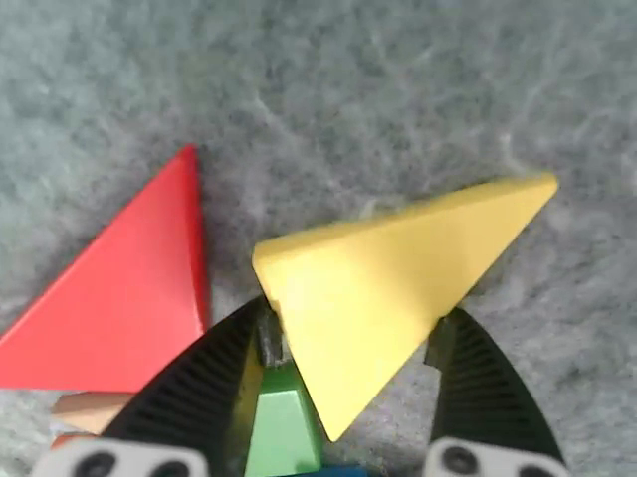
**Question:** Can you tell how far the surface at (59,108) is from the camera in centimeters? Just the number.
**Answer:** 9.4

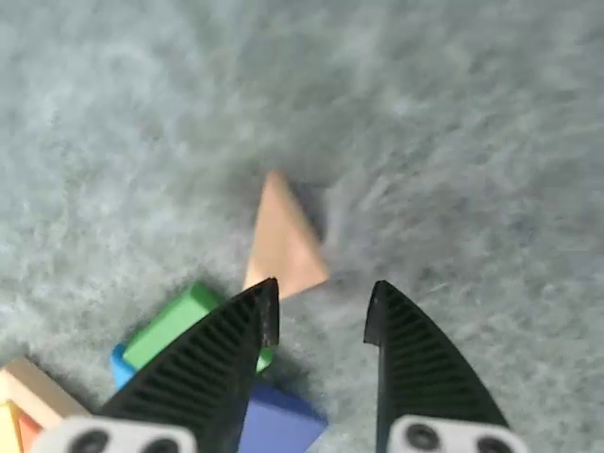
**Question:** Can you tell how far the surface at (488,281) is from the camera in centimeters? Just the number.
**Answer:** 13.1

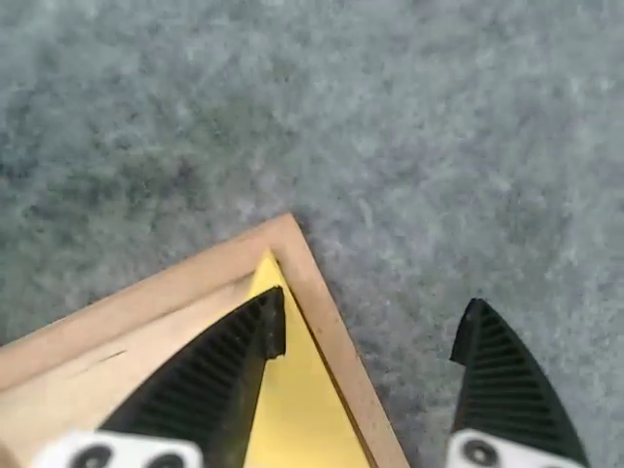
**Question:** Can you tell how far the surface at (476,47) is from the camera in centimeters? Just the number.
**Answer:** 15.1

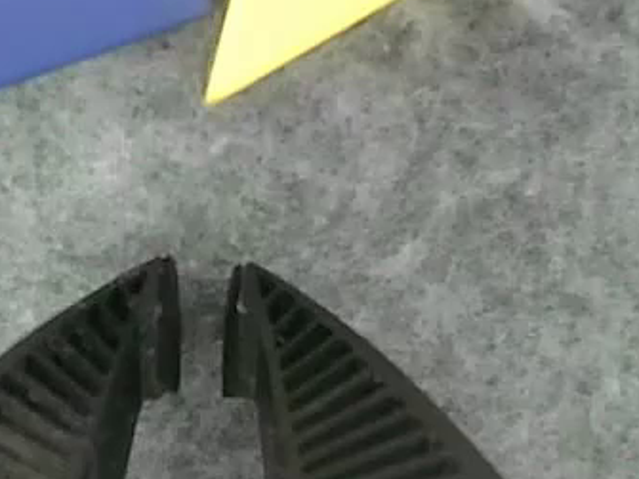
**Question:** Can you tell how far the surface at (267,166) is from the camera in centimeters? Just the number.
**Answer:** 12.0

